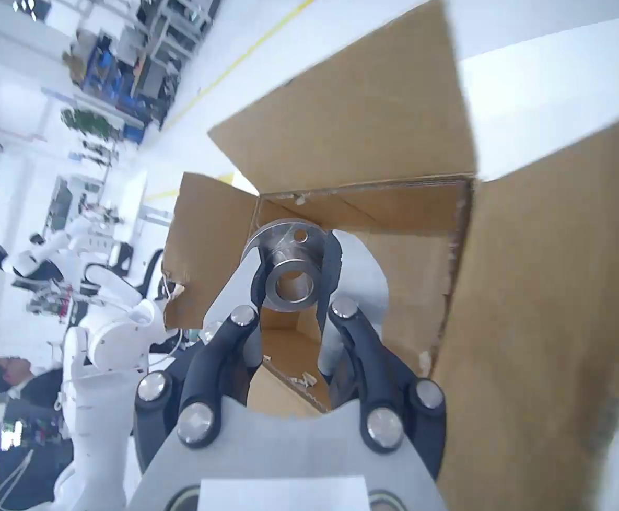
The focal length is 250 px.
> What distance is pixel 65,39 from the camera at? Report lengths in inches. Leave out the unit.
152.0
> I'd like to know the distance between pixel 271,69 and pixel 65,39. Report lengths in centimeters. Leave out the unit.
519.4
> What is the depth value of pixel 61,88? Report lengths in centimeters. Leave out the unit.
399.5
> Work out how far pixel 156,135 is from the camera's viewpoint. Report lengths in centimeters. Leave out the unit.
459.9
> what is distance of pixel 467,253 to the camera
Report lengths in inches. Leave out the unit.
6.8
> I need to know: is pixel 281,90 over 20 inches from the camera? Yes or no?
No
